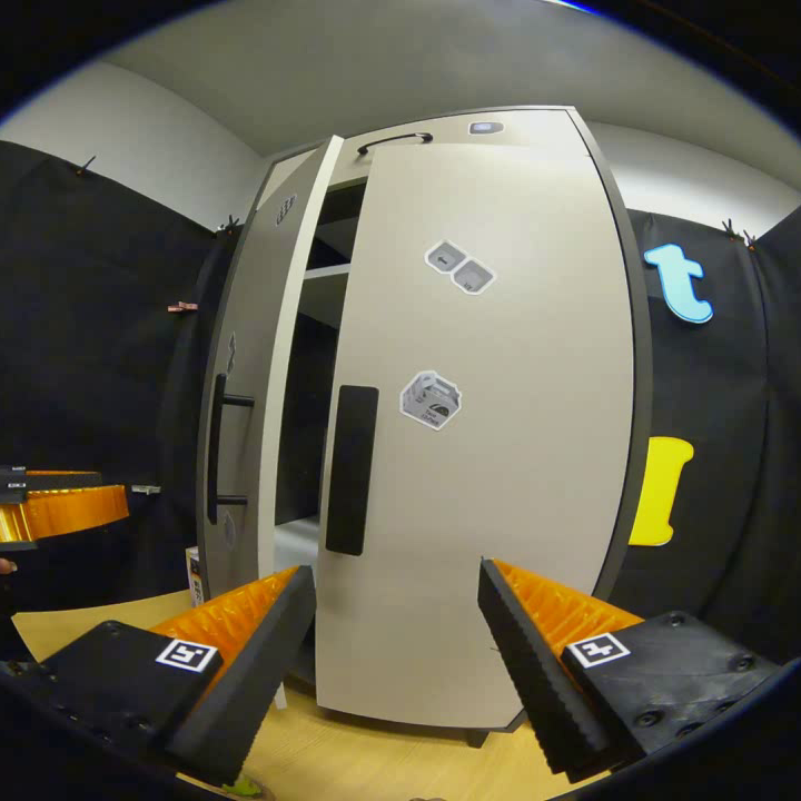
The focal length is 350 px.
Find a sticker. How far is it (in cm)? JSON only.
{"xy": [428, 396], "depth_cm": 22.7}
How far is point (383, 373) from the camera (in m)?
0.230
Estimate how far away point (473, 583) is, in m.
0.218
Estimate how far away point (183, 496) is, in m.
1.037
